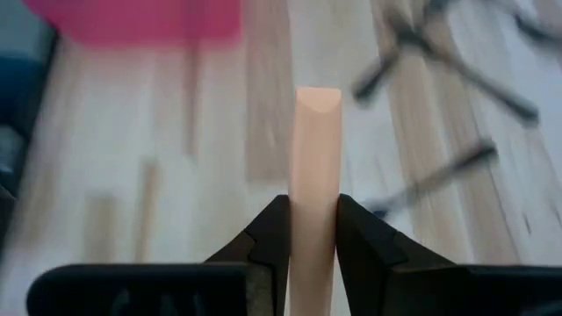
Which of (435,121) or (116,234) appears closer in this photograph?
(116,234)

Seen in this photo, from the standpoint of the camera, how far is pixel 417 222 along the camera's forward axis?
229mm

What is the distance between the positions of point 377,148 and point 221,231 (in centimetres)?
15.0

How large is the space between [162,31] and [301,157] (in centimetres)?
27.0

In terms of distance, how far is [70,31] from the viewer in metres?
0.29

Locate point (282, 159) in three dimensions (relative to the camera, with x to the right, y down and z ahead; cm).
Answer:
(0.0, 0.1, 24.8)

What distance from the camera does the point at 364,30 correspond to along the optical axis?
0.970 feet

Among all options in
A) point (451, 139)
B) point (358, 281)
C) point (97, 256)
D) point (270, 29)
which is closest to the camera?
point (358, 281)

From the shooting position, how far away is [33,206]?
23.5 cm

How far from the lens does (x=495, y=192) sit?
23.7cm

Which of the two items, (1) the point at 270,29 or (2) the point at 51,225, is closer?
(2) the point at 51,225

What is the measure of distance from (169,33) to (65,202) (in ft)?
0.61

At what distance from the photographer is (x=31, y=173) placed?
24.5cm

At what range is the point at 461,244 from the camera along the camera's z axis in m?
0.22

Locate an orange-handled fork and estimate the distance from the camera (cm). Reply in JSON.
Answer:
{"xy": [315, 175], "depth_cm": 9.8}

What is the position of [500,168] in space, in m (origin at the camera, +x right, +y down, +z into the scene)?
(0.189, 0.008, 0.244)

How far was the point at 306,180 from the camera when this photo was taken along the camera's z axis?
9.9 cm

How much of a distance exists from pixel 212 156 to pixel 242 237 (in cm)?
18.7
